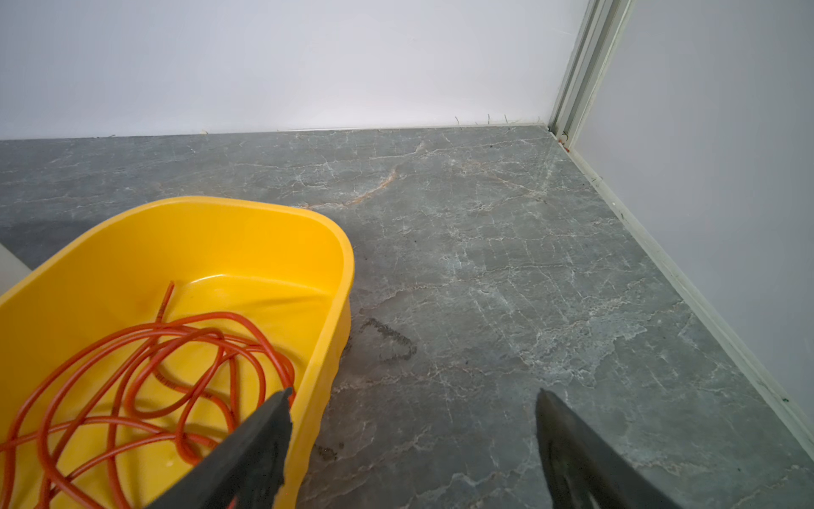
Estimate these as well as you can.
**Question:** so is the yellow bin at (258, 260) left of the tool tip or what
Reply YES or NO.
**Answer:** YES

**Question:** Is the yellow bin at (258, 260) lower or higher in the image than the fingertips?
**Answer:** higher

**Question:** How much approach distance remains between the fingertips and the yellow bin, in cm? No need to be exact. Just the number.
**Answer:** 12

